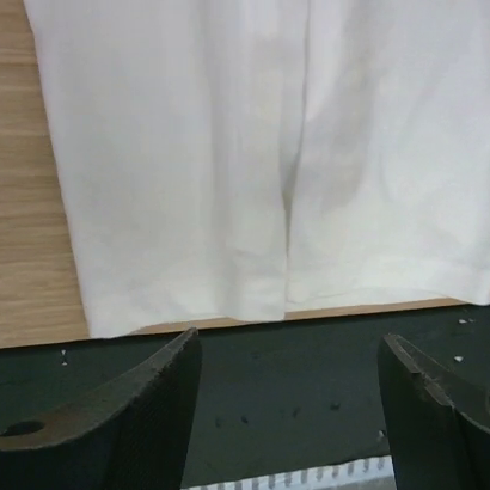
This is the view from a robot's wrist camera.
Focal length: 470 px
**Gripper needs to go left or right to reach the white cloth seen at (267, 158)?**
left

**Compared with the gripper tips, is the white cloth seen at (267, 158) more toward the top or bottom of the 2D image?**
top

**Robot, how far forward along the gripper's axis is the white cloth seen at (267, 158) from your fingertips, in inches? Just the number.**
4.5

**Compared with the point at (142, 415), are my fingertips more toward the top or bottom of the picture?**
top

